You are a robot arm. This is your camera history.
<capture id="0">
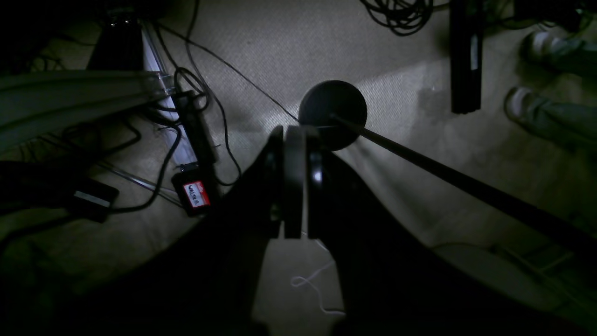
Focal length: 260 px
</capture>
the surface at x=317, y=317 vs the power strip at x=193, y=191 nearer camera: the power strip at x=193, y=191
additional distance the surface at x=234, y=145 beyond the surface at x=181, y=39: 13.2 centimetres
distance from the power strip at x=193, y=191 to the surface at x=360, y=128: 48.3 centimetres
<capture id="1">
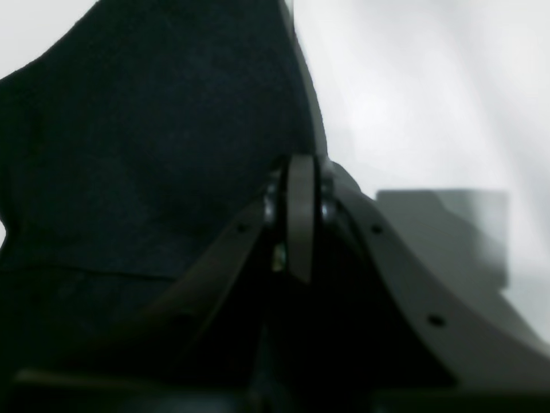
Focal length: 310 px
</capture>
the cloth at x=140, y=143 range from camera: 16.7 centimetres
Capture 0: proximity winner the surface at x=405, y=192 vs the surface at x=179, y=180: the surface at x=179, y=180
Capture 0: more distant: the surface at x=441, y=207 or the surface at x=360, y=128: the surface at x=441, y=207
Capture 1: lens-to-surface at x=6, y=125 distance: 19.3 centimetres
